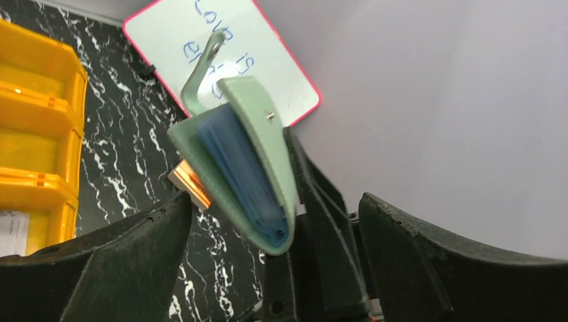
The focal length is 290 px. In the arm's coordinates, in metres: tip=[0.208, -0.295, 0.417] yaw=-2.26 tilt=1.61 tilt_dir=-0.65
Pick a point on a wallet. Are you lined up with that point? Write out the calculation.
Wallet: pixel (253, 179)
Going straight down, the gripper lands at: (274, 198)
Offset right in the picture ≈ -0.028 m
Offset up in the picture ≈ -0.013 m (measured parallel to the ground, though from here the point appears above the landing spot)
Picture right, in the arm's axes = (cos(yaw), sin(yaw)) = (cos(-2.26), sin(-2.26)) = (-0.636, -0.772)
Picture up, in the arm's axes = (-sin(yaw), cos(yaw)) = (0.772, -0.636)
Move = offset right · picture right + offset up · picture up = -0.028 · (-0.636, -0.772) + (-0.013) · (0.772, -0.636) = (0.008, 0.030) m
Target = tip + move = (0.208, -0.295) + (0.008, 0.030) = (0.216, -0.265) m
Distance to move = √(0.008² + 0.030²) = 0.031 m
Lined up (within 0.02 m)? 0.031 ≥ 0.02, so no
